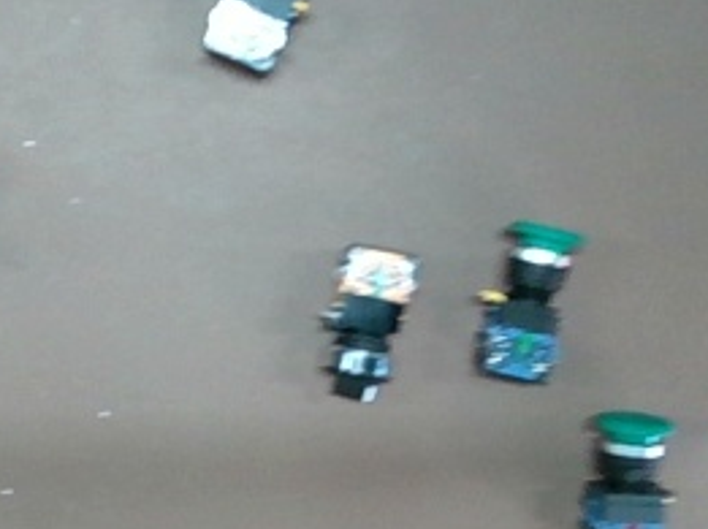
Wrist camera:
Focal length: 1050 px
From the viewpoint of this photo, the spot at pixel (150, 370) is 53 centimetres away.
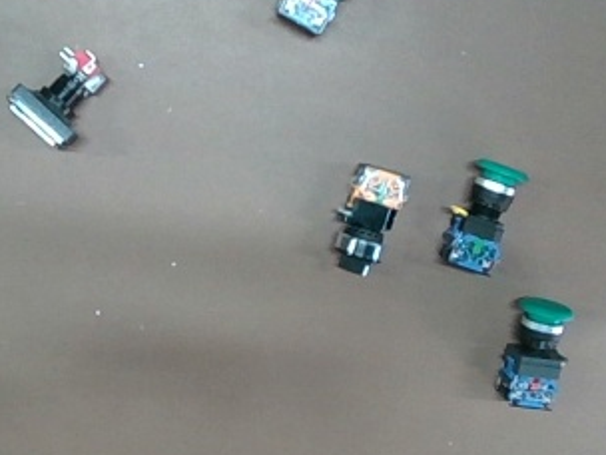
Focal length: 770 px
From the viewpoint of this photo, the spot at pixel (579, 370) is 60 centimetres away.
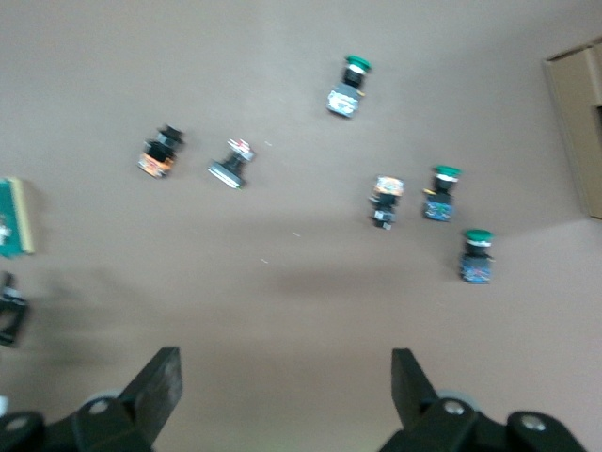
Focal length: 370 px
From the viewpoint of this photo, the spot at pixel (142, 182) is 56 centimetres away.
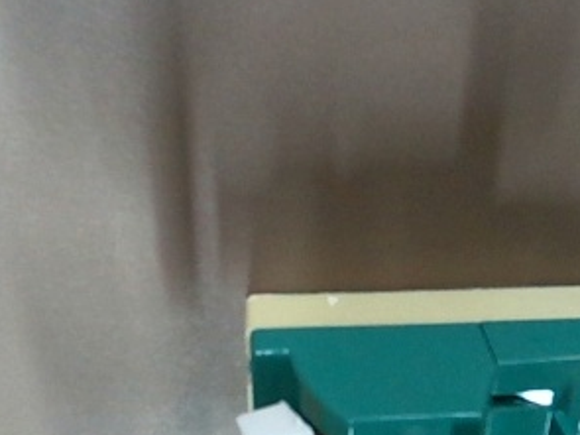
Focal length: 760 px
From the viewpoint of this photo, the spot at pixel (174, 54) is 15 centimetres away.
